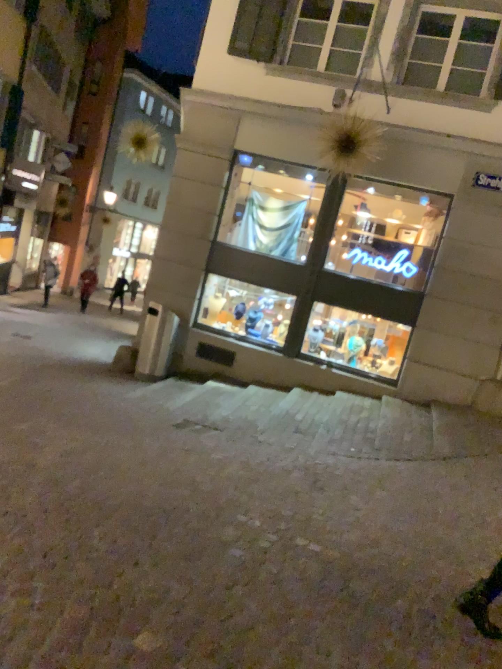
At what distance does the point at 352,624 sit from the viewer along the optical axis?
8.11 ft

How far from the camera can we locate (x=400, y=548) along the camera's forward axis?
339cm

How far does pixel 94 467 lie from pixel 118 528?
986mm

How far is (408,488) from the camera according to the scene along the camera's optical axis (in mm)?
4621

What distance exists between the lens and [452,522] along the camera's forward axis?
3.98m

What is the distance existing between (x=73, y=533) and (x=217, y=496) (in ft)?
3.73

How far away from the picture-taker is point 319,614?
2.50m

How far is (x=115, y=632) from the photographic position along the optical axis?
2.14 meters

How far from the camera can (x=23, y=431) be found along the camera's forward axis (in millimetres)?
4449

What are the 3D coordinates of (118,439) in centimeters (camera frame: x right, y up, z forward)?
(-113, -95, 477)

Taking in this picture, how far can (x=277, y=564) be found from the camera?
2920 millimetres

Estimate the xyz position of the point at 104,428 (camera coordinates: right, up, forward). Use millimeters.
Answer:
(-1295, -903, 4996)

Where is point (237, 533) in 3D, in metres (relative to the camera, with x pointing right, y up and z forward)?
(-0.07, -1.19, 3.25)

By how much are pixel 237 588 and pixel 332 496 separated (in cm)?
171

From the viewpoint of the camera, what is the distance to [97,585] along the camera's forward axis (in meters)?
2.43
